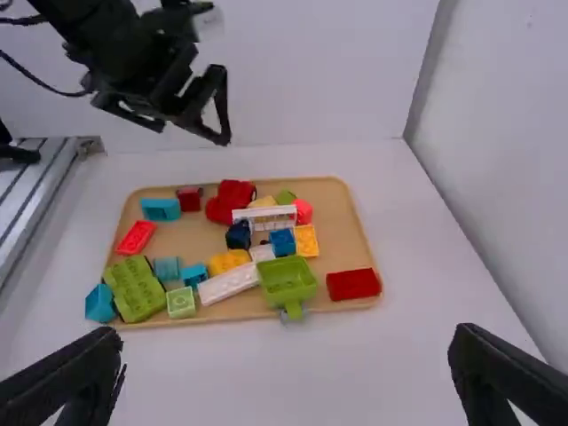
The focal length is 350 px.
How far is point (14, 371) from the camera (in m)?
0.393
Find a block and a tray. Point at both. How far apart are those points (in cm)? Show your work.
Block: at (358, 283), depth ~ 45.6 cm
Tray: at (193, 239), depth ~ 53.5 cm
Gap across the image ~ 24.1 cm
Depth gap = 53.5 - 45.6 = 7.9 cm
Total distance = sqrt(gap across the image**2 + depth gap**2) = sqrt(24.1**2 + 7.9**2) = 25.4 cm
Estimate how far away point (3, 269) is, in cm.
45.3
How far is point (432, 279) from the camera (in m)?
0.494
